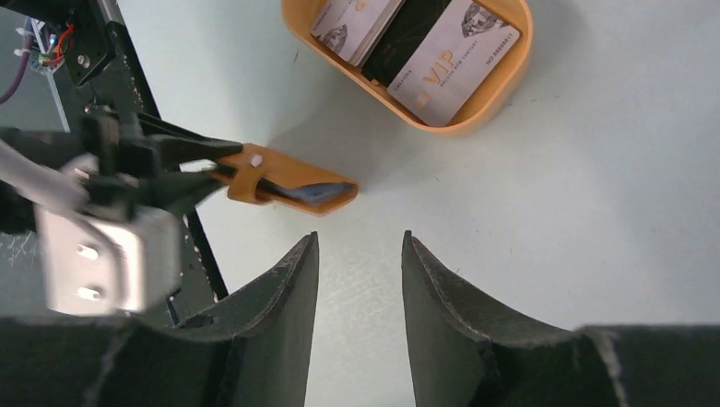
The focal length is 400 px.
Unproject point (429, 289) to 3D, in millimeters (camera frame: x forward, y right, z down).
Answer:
(93, 16, 20)

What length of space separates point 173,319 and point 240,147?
0.212 metres

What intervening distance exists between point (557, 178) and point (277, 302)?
0.237m

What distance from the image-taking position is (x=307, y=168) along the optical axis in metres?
0.319

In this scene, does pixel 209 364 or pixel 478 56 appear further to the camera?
pixel 478 56

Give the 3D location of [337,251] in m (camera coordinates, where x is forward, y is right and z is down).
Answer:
(0.333, -0.018, 0.040)

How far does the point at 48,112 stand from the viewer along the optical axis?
19.49 inches

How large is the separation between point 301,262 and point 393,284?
211 millimetres

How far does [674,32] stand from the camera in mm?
238

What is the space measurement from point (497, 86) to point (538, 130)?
0.042 metres

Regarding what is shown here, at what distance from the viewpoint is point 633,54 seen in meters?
0.246

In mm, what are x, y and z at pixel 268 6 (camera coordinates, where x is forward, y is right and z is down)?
(361, -84, -180)

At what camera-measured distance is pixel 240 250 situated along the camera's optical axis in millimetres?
376

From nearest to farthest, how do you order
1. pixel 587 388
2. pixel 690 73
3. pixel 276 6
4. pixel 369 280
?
pixel 587 388
pixel 690 73
pixel 369 280
pixel 276 6

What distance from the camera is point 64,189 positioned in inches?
5.92

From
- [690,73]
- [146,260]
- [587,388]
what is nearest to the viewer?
[587,388]

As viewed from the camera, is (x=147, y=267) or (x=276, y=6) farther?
(x=276, y=6)

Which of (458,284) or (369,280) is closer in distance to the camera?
(458,284)

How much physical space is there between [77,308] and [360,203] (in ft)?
0.662

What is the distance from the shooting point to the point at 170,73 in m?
0.412

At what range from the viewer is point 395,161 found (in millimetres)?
312

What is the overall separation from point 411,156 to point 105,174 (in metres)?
0.200

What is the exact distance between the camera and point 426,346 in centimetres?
9.1
